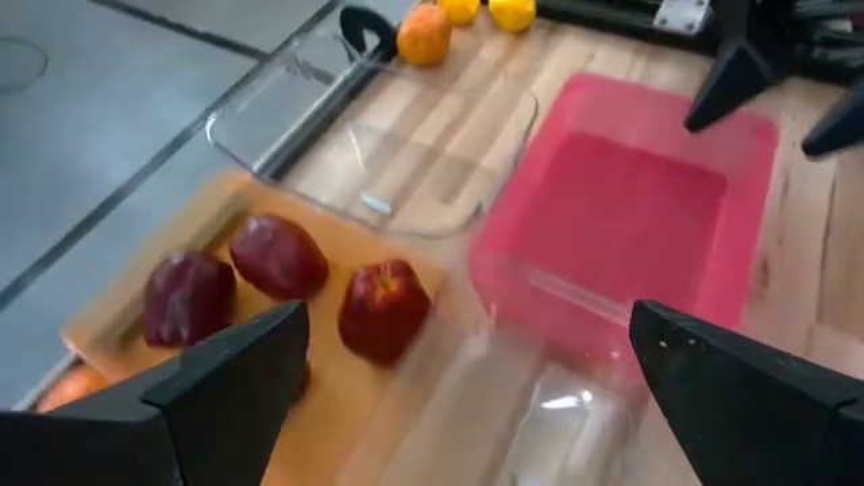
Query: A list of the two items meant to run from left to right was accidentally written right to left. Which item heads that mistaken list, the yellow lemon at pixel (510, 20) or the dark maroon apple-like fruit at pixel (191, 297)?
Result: The yellow lemon
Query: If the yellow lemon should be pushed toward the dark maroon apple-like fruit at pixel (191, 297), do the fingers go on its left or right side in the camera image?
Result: Right
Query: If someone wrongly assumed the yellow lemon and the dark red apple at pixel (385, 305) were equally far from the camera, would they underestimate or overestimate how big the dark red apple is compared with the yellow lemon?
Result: Overestimate
